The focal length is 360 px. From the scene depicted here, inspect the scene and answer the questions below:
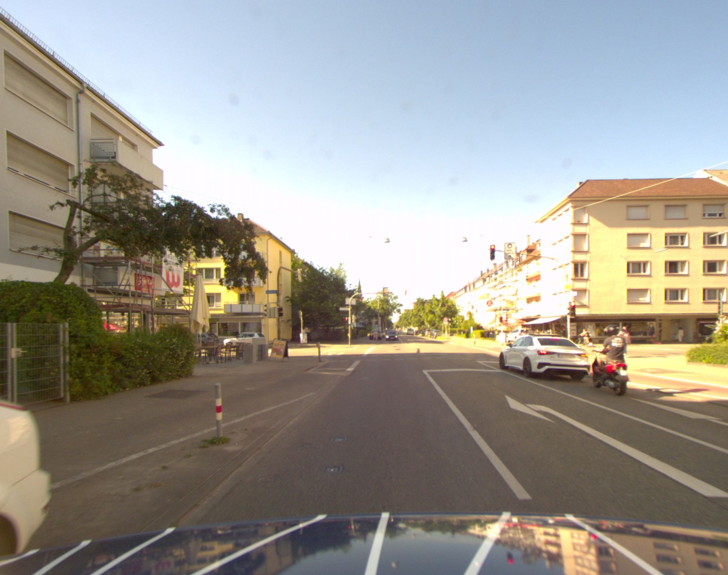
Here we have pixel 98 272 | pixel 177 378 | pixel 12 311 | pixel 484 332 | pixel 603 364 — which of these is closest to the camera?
pixel 12 311

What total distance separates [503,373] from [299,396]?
750 cm

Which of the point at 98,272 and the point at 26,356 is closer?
the point at 26,356

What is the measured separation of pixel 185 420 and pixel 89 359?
2.84 metres

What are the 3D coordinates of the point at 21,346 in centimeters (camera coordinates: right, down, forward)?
(-641, 117, 706)

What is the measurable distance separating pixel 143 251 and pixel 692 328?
1790 inches

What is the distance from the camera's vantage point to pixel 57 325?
7.60m

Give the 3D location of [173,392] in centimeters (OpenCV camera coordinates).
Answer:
(-481, 271, 913)

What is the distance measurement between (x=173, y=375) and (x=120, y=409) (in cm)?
311

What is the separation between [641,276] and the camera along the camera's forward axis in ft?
112

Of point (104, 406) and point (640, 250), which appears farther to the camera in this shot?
point (640, 250)

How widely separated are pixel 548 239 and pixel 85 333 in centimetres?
4312

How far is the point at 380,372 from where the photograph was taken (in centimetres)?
1390

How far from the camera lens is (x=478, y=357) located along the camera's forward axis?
62.1 ft

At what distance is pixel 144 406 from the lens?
746 centimetres

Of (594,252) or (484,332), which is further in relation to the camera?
(484,332)

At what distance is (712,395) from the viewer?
7805mm

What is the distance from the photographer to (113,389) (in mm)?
8447

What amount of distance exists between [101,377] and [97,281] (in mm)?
10018

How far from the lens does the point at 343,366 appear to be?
1647 cm

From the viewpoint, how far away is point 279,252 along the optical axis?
44202mm

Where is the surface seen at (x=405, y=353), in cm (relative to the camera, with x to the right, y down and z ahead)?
(266, 426, 2201)

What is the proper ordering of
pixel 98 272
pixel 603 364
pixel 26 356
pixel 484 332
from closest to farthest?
1. pixel 26 356
2. pixel 603 364
3. pixel 98 272
4. pixel 484 332
